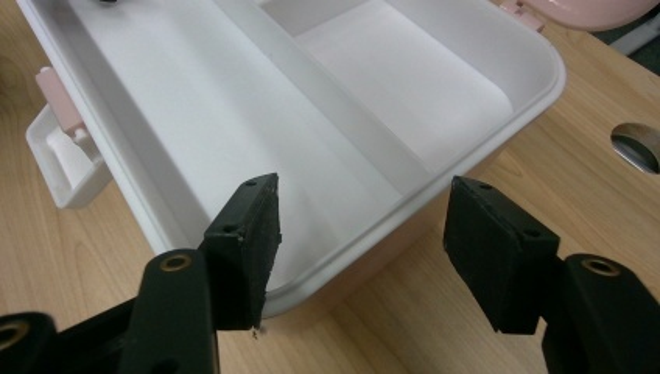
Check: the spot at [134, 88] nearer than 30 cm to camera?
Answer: yes
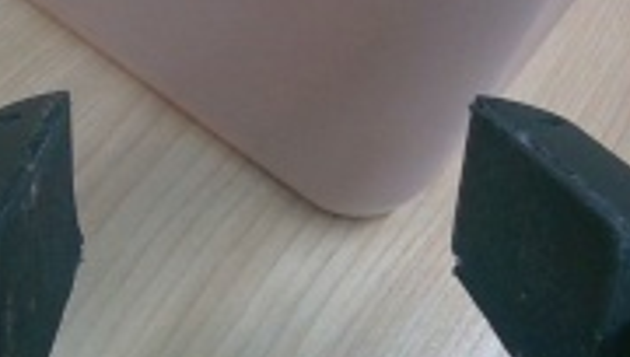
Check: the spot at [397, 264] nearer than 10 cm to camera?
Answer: no
